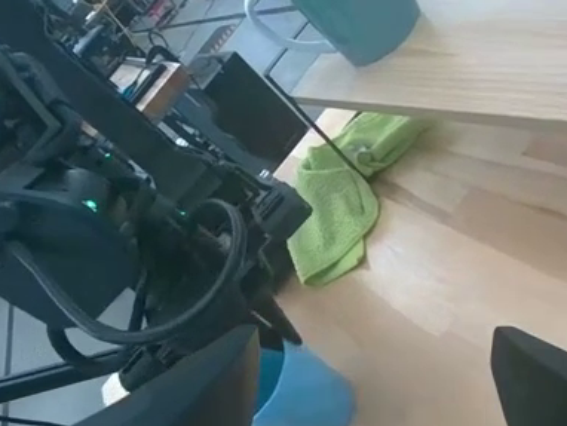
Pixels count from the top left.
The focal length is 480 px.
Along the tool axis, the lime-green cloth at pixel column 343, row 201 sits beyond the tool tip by 438 millimetres.
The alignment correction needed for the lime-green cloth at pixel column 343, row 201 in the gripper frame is 9 millimetres left and 67 millimetres down.
